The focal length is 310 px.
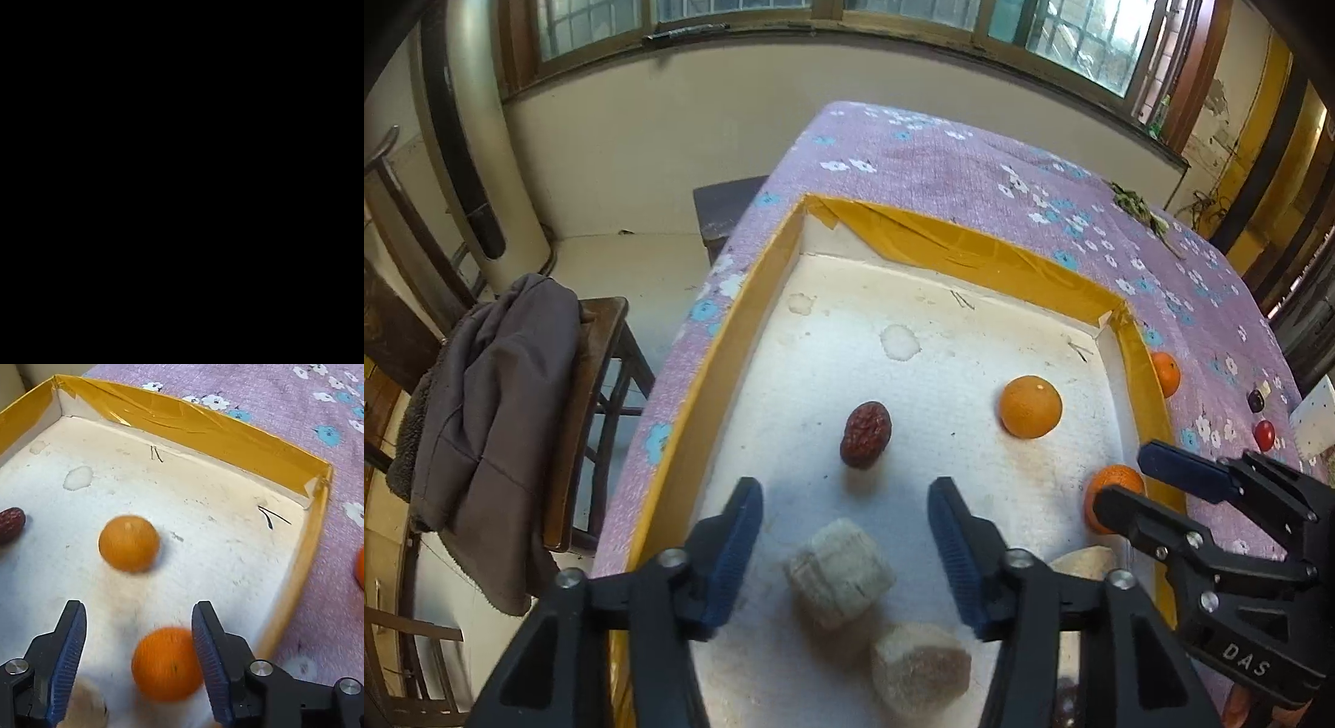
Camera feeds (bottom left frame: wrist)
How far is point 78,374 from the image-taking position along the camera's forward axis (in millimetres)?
1497

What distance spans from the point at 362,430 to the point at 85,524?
262mm

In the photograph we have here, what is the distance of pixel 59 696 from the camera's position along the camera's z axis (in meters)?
0.073

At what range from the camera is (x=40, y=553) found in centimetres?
17.7

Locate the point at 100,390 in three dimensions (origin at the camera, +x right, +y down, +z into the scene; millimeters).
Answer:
(-60, -120, 211)

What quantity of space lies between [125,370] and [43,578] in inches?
9.91

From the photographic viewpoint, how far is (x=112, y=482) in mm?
205

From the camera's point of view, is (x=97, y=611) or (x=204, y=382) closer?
(x=97, y=611)

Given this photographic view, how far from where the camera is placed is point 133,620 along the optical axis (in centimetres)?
15.8

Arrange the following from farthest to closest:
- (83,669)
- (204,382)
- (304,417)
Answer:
1. (204,382)
2. (304,417)
3. (83,669)

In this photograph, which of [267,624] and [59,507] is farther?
[59,507]

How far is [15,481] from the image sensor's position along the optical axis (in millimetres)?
206

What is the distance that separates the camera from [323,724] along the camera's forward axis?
0.071 meters

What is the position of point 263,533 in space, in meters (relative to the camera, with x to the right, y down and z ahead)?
(0.050, -0.007, 0.187)

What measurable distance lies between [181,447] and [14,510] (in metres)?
0.125

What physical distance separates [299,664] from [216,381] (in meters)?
0.272

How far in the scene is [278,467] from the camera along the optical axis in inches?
7.34

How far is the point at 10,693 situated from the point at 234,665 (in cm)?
6.2

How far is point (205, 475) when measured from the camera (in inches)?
8.22

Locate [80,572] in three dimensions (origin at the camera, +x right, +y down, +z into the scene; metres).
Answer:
(-0.058, 0.016, 0.171)

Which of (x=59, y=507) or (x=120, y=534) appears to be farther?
(x=59, y=507)

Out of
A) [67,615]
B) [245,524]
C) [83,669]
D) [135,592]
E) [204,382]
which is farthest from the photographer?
[204,382]

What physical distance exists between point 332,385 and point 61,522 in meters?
0.315
